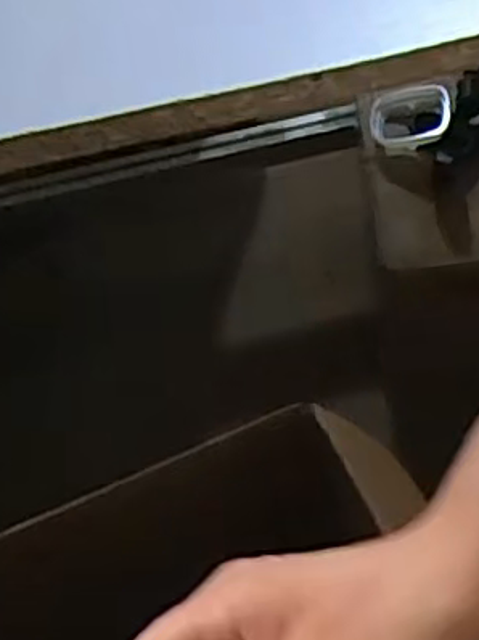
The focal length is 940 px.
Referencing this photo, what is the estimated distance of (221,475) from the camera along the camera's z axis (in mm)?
767

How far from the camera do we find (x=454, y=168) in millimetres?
921

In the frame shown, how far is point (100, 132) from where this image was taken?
1.217ft

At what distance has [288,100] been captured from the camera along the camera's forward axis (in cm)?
37.5

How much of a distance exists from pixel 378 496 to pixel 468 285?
0.249 meters

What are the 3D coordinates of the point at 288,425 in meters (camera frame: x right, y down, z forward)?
(0.041, 0.084, 0.769)

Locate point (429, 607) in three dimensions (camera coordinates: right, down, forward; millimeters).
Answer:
(64, 95, 317)

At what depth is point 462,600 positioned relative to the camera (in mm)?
319

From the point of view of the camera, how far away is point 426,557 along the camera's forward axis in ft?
1.068

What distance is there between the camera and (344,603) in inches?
12.57

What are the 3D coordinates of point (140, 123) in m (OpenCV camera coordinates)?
(-0.038, -0.077, 0.370)

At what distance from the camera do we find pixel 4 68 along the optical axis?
0.710m

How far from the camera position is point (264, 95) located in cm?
37.2

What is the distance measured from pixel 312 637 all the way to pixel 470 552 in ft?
0.198
